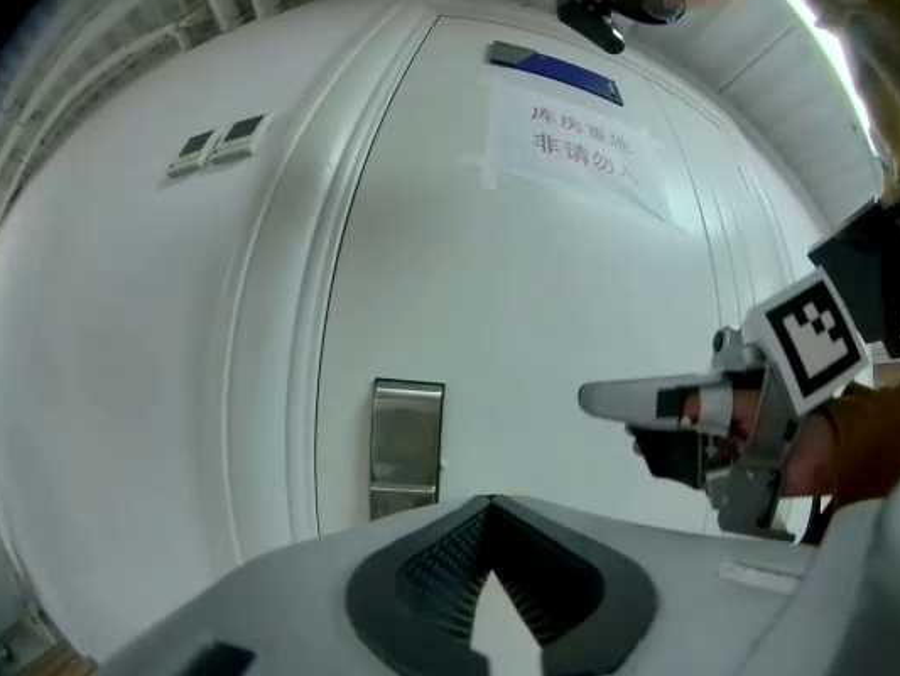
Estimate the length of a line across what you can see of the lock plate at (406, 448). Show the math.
Actual size ≈ 6.5 cm
Edge pixels: (371, 448), (440, 452)
Apparent size = √((440 - 371)² + (452 - 448)²) = 69 px
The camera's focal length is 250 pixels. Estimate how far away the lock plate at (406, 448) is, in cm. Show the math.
Depth = focal length · actual size / apparent size = 250 · 6.5 / 69 = 23.6 cm
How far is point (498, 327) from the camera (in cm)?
25.5
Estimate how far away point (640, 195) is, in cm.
29.8
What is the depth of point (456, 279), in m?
0.248
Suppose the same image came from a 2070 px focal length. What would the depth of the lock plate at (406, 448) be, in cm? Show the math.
Depth = focal length · actual size / apparent size = 2070 · 6.5 / 69 = 195.0 cm
